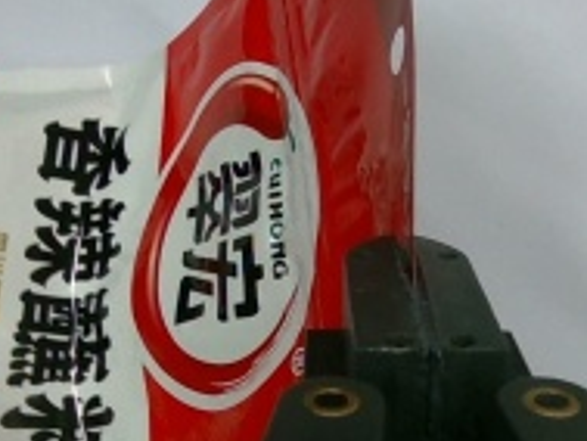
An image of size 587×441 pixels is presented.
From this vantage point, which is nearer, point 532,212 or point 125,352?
point 125,352

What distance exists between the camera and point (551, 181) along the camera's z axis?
0.681 feet

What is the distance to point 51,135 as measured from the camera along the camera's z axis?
206 millimetres

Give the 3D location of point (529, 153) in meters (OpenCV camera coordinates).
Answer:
(0.076, -0.021, 0.212)

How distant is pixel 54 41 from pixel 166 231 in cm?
8.4

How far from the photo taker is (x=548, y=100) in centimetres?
22.2

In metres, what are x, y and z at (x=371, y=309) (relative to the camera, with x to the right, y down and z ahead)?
(0.010, 0.012, 0.089)

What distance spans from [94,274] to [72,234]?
14mm

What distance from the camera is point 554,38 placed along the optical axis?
0.771 ft

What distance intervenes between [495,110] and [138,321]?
131 millimetres

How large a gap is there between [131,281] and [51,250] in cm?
2.4

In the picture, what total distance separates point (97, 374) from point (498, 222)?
0.398 ft

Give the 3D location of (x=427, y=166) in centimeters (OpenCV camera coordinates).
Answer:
(4.2, -1.7, 20.9)

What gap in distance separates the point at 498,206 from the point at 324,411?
0.147m

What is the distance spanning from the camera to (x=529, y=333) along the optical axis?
0.604 feet

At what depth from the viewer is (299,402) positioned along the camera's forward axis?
2.86 inches

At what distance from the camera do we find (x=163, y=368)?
17.5cm

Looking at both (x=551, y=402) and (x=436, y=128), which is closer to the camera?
(x=551, y=402)

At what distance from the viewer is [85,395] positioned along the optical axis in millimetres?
171

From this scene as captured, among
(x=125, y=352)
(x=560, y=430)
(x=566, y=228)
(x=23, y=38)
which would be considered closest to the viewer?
(x=560, y=430)

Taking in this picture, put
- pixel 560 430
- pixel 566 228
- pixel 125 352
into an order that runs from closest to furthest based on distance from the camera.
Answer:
pixel 560 430 → pixel 125 352 → pixel 566 228

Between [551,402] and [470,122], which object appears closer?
[551,402]

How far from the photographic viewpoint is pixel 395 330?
83 millimetres
